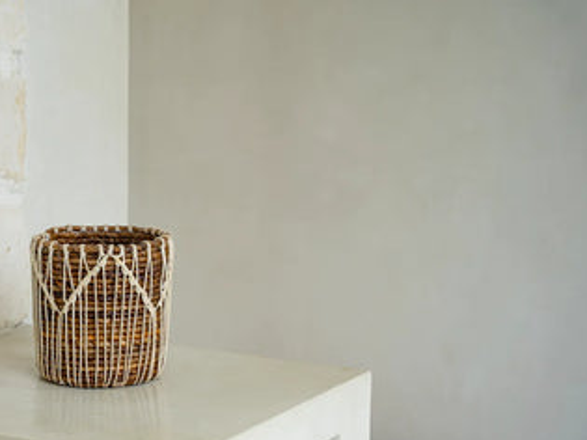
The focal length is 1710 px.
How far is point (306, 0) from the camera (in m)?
2.88
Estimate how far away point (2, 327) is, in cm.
223.3
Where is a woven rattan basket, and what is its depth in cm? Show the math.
Position in the image: (101, 304)
Opposite edges: (95, 386), (105, 226)
Size in pixels = √((105 − 95)² + (386 − 226)²) = 160 px
True size ≈ 18.1 cm
Distance = focal length × true size ÷ size in pixels = 1710 × 18.1 ÷ 160 = 193.4 cm
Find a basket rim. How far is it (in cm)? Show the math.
Position in the image: (101, 230)
Opposite edges: (34, 235), (170, 235)
Size in pixels = 170 − 34 = 136 px
True size ≈ 15.9 cm
Distance = focal length × true size ÷ size in pixels = 1710 × 15.9 ÷ 136 = 199.9 cm
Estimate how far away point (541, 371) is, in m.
2.75
